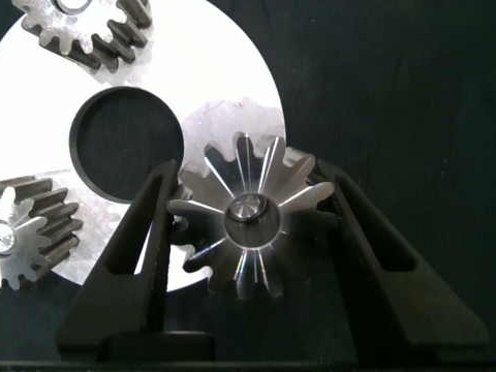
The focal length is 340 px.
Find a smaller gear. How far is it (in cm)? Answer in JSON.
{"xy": [89, 31], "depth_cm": 11.7}
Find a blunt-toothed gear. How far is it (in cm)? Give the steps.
Position in the image: (16, 226)
Endpoints: (4, 181), (21, 279)
Size in the image = √((21 - 4)² + (279 - 181)²) = 99 px
Actual size ≈ 3.9 cm
Depth = focal length · actual size / size in the image = 340 · 3.9 / 99 = 13.4 cm
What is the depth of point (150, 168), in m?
0.15
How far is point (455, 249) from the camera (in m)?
0.15
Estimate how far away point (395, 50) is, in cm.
14.3
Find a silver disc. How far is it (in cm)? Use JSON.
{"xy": [199, 66], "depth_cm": 14.1}
